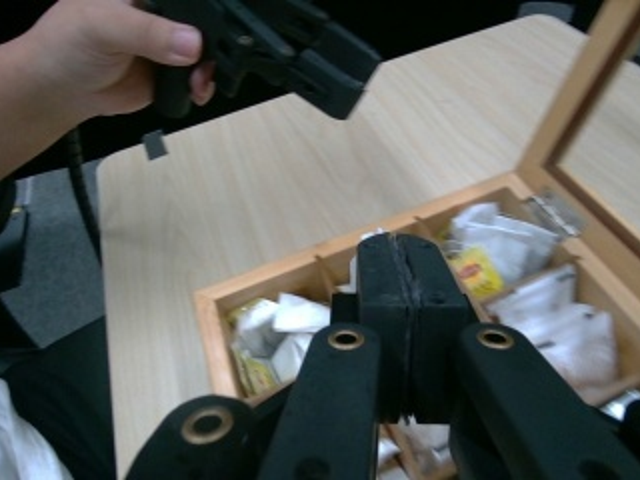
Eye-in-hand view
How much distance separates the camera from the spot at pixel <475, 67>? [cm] Roughly 50 cm from the viewpoint.
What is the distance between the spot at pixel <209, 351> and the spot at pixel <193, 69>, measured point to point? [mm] 174 mm
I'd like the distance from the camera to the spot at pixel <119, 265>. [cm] 40 cm, roughly.
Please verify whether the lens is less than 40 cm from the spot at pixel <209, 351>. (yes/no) yes
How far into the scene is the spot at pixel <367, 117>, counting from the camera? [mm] It's 475 mm away.
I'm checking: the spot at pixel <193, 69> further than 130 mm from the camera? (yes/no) yes
